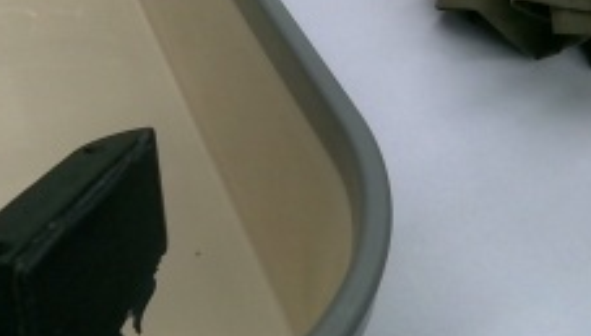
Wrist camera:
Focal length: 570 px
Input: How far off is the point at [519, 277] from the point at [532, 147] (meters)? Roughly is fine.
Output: 0.06 m
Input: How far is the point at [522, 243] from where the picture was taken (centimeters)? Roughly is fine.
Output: 19 cm
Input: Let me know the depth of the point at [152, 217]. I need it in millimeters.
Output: 91 mm
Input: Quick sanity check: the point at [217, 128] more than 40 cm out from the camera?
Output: no
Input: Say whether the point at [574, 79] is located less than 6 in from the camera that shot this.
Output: no
